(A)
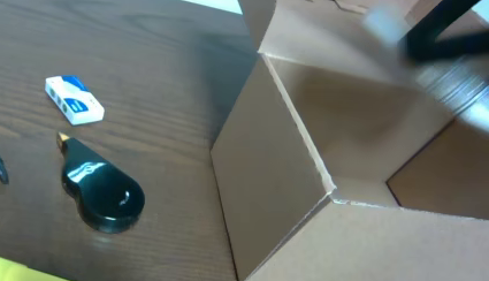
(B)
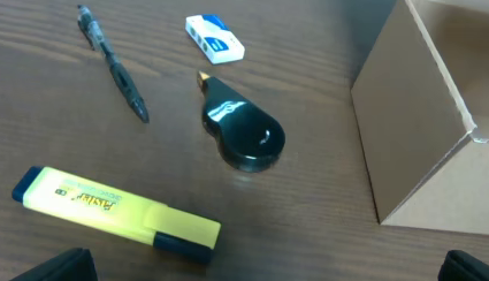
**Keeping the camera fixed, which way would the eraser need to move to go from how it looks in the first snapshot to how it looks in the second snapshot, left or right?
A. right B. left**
A

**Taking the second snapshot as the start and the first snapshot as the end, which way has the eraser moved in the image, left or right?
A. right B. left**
B

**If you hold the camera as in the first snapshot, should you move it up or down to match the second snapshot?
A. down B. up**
A

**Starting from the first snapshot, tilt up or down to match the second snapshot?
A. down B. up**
A

